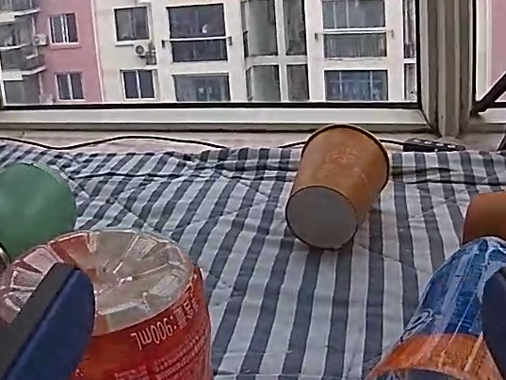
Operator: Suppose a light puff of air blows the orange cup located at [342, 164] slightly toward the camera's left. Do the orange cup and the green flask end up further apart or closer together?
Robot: closer together
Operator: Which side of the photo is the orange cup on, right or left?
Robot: right
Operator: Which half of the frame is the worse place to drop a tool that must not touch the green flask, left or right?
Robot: left
